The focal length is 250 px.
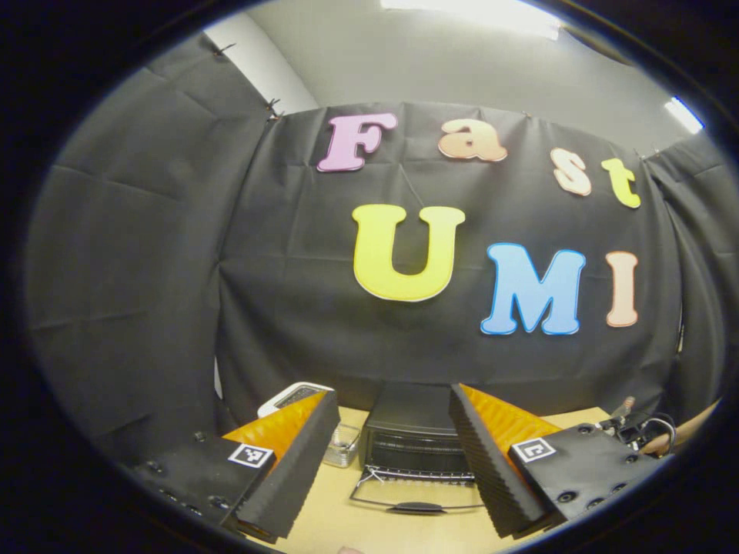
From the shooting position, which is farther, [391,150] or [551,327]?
[391,150]

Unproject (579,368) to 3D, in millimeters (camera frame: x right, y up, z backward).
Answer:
(715, -361, -558)

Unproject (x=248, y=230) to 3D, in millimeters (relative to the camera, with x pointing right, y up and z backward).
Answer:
(-478, 207, -871)

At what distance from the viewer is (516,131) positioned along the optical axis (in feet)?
2.34

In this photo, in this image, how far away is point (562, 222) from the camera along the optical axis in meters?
0.66

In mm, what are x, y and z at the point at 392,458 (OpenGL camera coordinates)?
(44, -493, -437)

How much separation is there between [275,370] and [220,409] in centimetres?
37.3

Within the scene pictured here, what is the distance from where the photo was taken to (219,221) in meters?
0.81

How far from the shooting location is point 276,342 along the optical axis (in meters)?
0.82

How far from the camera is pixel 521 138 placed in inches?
27.90

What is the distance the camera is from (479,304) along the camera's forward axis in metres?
0.69

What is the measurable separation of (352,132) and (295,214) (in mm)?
471

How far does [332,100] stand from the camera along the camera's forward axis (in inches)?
84.80

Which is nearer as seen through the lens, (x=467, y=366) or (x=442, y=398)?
(x=442, y=398)

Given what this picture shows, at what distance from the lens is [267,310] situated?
82.9 cm

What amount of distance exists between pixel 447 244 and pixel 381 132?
0.60 meters

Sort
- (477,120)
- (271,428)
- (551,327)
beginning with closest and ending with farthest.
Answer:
(271,428)
(551,327)
(477,120)

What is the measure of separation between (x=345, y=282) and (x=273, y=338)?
0.36 meters

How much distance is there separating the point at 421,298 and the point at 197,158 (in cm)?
98.5

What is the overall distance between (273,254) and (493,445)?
2.939 ft

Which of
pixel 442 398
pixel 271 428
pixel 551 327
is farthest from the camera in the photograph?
pixel 551 327

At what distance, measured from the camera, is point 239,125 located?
0.80 meters

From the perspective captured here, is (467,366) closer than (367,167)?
Yes
